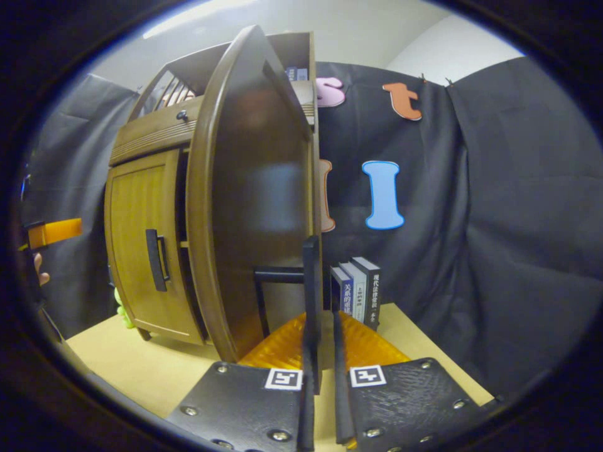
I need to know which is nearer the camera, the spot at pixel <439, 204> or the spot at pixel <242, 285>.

The spot at pixel <242, 285>

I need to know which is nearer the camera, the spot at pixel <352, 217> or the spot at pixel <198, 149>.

The spot at pixel <198, 149>

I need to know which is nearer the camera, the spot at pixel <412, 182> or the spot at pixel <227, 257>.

The spot at pixel <227, 257>

